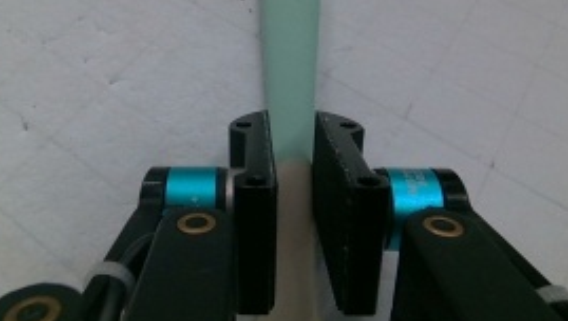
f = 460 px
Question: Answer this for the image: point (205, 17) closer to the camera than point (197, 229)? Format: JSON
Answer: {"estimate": false}

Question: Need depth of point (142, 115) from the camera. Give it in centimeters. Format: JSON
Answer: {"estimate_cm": 12}

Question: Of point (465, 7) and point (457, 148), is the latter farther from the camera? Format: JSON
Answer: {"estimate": false}

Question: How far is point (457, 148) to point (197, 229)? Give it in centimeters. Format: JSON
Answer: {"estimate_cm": 8}

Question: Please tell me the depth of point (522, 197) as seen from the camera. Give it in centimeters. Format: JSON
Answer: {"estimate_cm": 12}

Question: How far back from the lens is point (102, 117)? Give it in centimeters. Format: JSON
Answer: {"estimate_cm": 11}

